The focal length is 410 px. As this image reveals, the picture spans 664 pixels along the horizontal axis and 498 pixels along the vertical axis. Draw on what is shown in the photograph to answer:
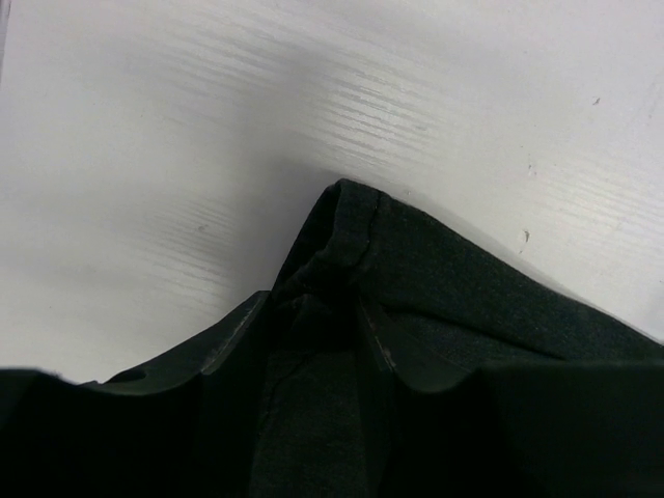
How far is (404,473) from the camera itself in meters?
0.065

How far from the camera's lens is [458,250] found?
0.152 metres

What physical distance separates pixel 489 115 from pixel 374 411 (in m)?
0.112

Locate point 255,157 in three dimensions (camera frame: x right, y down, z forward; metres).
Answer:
(-0.025, -0.034, 0.142)

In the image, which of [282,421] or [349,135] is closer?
[349,135]

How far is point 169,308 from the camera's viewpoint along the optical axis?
0.157 m

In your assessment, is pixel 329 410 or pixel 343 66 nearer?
pixel 343 66

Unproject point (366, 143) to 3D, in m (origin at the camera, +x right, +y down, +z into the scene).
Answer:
(0.014, -0.040, 0.144)

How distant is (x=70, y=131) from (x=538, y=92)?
0.534 feet

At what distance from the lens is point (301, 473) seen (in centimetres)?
17.6

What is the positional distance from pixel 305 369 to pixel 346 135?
0.303ft

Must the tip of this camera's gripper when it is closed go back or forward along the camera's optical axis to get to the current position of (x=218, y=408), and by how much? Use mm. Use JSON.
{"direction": "back", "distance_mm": 71}

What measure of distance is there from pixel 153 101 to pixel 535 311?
16.2 cm

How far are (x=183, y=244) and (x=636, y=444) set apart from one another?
0.469 feet

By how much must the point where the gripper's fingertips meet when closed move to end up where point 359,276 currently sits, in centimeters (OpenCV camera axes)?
(1.7, -0.9, -0.3)

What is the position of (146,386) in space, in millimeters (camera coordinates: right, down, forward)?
(-29, 21, 64)

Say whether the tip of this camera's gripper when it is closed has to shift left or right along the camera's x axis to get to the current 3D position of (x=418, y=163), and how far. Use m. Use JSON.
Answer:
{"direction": "right", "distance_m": 0.039}

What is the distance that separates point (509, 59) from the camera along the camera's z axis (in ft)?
0.456

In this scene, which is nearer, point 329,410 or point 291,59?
point 291,59

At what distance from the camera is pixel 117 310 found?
155 millimetres

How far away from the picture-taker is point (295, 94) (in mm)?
137

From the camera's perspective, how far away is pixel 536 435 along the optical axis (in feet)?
0.100

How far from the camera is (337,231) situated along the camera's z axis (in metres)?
0.141

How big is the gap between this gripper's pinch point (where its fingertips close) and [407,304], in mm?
36

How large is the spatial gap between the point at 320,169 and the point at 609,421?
0.125 metres
